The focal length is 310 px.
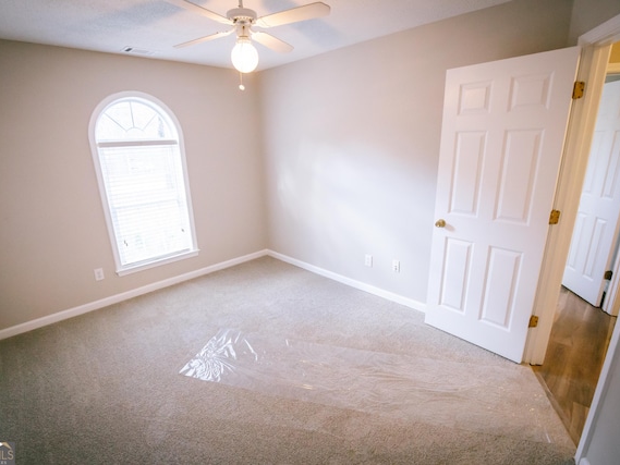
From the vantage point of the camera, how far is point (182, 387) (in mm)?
2156

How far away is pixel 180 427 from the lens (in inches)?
72.6

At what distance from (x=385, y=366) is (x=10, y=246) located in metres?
3.40

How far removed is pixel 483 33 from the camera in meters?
2.32

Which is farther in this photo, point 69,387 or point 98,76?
point 98,76

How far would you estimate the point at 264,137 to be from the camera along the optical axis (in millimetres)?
4241

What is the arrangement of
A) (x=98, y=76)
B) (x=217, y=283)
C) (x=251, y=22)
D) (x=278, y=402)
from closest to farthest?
(x=251, y=22)
(x=278, y=402)
(x=98, y=76)
(x=217, y=283)

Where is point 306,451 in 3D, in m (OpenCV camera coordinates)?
(-0.02, 1.21, 1.70)

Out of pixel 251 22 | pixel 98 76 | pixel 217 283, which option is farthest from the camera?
pixel 217 283

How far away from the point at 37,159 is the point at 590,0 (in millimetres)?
4233

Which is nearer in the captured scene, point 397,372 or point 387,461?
point 387,461

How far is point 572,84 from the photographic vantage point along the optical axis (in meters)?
1.91

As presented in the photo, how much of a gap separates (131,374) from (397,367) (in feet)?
6.64

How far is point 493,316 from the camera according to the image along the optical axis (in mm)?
2455

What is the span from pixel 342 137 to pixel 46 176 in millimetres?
2923

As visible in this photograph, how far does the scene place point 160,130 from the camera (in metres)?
3.44

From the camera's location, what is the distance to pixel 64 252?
2921 mm

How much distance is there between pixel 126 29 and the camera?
2.30 meters

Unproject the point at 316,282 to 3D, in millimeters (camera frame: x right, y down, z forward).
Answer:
(71, 619, 3791)

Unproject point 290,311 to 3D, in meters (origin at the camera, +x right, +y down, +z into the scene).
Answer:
(-0.21, 0.81, 3.13)

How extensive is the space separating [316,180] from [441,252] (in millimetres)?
1709

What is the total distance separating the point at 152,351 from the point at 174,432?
0.92 metres

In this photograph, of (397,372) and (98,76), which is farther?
(98,76)
